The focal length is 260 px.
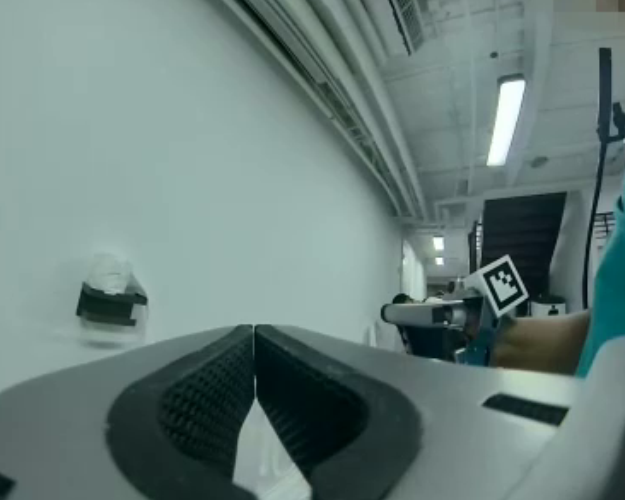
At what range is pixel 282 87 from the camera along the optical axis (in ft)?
4.53

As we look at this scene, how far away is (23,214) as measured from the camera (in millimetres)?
373

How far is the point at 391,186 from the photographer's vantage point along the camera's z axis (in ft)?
10.04

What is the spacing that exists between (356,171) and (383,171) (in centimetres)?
39.9

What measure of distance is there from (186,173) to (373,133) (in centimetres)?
165.4

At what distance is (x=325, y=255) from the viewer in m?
1.85

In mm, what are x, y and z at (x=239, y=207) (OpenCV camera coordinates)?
(-313, -183, 1078)

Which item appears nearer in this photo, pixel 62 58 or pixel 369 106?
pixel 62 58

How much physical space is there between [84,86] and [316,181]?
1454mm

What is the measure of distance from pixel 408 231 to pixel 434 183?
1.66m

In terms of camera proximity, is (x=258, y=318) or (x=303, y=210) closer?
(x=258, y=318)

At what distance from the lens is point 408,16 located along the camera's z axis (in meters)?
1.08

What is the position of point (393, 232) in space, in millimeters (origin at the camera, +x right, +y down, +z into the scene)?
(1281, -247, 4119)

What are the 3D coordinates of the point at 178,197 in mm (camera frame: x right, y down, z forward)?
(-461, -176, 795)

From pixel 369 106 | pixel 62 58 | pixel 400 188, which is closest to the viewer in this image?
pixel 62 58

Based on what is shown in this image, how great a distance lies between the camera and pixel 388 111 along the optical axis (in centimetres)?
172.7

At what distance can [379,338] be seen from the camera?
2800 mm

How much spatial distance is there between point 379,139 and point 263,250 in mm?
1484

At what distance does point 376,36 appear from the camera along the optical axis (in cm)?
119.7

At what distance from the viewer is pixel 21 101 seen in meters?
0.31

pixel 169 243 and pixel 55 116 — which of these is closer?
pixel 55 116

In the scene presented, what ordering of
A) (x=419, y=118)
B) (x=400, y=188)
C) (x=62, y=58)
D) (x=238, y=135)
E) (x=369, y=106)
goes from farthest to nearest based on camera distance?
(x=400, y=188), (x=419, y=118), (x=369, y=106), (x=238, y=135), (x=62, y=58)

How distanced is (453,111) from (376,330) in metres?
2.27
